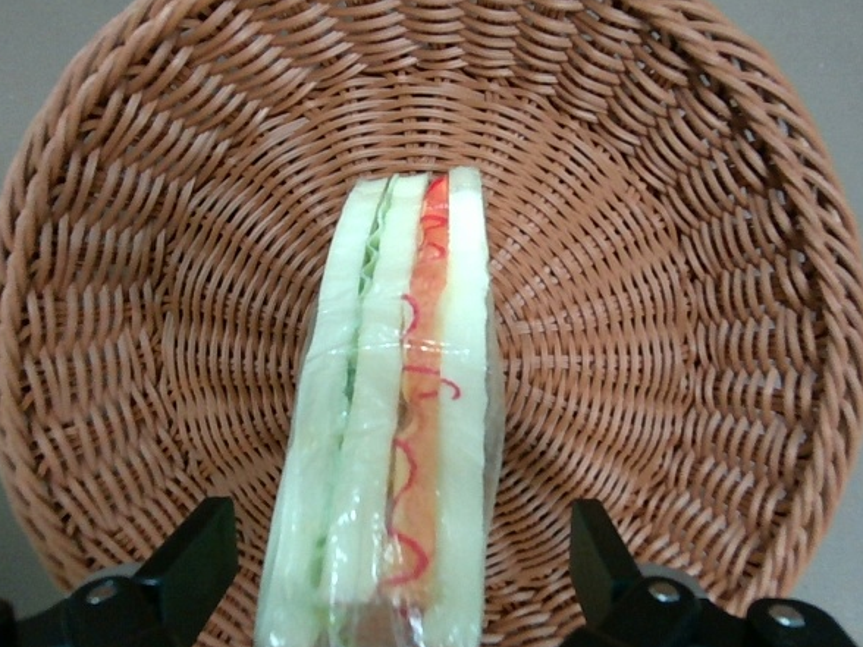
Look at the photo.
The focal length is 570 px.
### To push the basket located at 681,258 off the farther of the photo's left and right edges, which side of it do I poke, right or left?
right

### Which side of the photo is the basket located at 681,258 not on, left or right?
left

